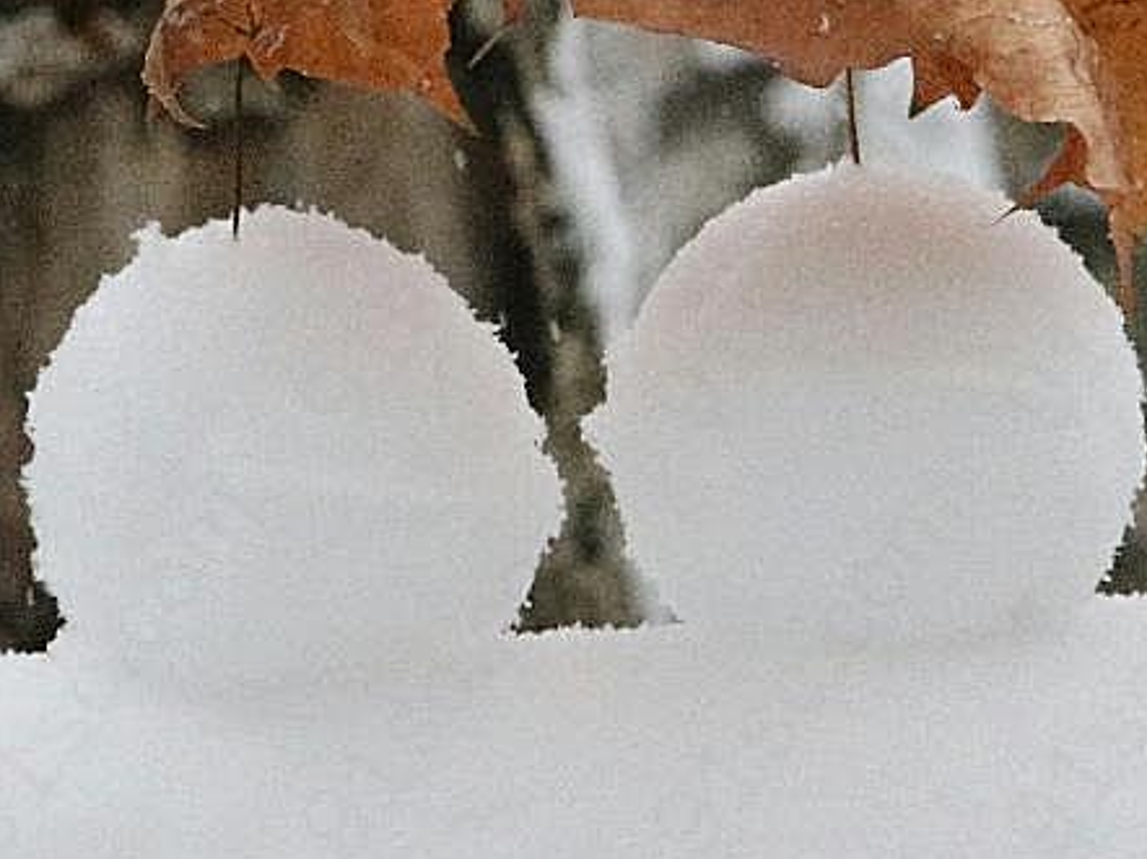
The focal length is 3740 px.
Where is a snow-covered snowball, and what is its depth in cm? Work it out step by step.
Position in the image: (875, 413)
Endpoints: (590, 419), (1135, 413)
Span in the image = √((1135 − 590)² + (419 − 413)²) = 545 px
True span ≈ 7.3 cm
Distance from the camera = focal length × true span ÷ span in the image = 3740 × 7.3 ÷ 545 = 50.1 cm
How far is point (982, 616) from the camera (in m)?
0.50
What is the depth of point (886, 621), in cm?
49.5
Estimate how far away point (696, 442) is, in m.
0.50
